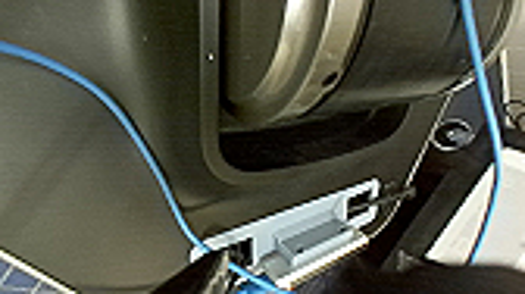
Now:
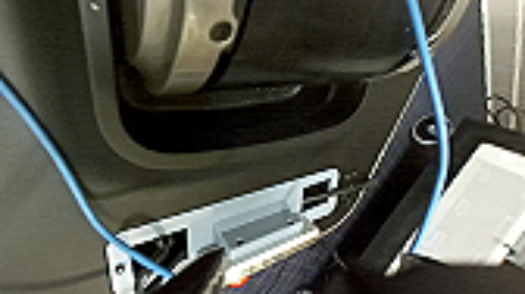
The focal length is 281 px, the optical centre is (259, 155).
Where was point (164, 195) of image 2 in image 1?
[236, 207]
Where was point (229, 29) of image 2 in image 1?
[335, 78]
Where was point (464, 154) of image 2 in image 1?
[485, 161]
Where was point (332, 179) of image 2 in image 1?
[373, 189]
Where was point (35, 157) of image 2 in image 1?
[144, 178]
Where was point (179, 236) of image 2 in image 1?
[244, 244]
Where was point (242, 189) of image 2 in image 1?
[299, 199]
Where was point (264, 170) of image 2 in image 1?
[316, 183]
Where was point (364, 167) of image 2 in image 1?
[400, 176]
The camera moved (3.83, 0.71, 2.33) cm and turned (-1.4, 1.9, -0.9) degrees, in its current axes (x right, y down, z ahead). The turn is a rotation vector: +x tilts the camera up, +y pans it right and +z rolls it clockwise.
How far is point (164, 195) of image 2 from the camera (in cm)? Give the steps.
Match in image 1: (236, 207)
Lens distortion: small
Corrected for the turn = (236, 207) rotated by (1.4, -1.9, 0.9) degrees = (226, 200)
Parallax in x = 226 − 164 = 62 px
Pixels from centre = 226 − 259 = -33 px
Depth = (focal length × move right − pixels from centre × move ahead) ÷ parallax = (281 × 3.83 − (-33) × 2.33) ÷ 62 = (1076.23 − (-76.89)) ÷ 62 = 1153.12 ÷ 62 = 18.6 cm
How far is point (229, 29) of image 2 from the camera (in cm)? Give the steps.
Match in image 1: (335, 78)
Lens distortion: small
Corrected for the turn = (335, 78) rotated by (1.4, -1.9, 0.9) degrees = (327, 72)
Parallax in x = 327 − 229 = 98 px
Pixels from centre = 327 − 259 = 68 px
Depth = (focal length × move right − pixels from centre × move ahead) ÷ parallax = (281 × 3.83 − 68 × 2.33) ÷ 98 = (1076.23 − 158.44) ÷ 98 = 917.79 ÷ 98 = 9.4 cm
